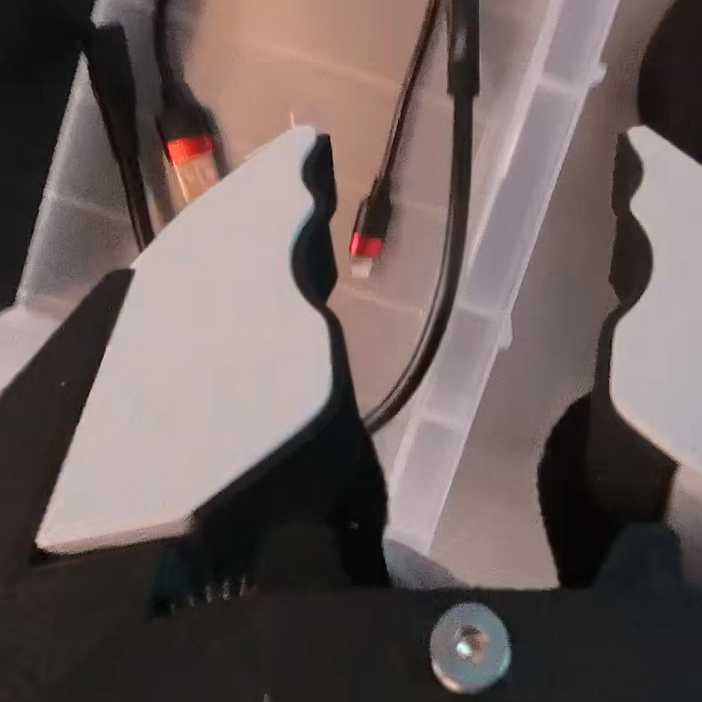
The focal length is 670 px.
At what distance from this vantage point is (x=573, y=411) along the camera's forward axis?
230 millimetres

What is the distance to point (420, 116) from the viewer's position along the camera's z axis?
0.675ft

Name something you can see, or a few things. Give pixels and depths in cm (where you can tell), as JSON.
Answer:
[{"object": "clear plastic bin", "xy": [586, 7]}, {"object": "USB plug", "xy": [462, 33], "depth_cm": 17.9}]

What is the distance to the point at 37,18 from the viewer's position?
18.9 centimetres

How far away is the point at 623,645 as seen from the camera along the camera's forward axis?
5.3cm

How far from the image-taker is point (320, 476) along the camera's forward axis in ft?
0.26

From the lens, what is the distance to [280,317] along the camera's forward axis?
0.09 metres

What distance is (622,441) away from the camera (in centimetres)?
7.1

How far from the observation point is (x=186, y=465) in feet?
0.25
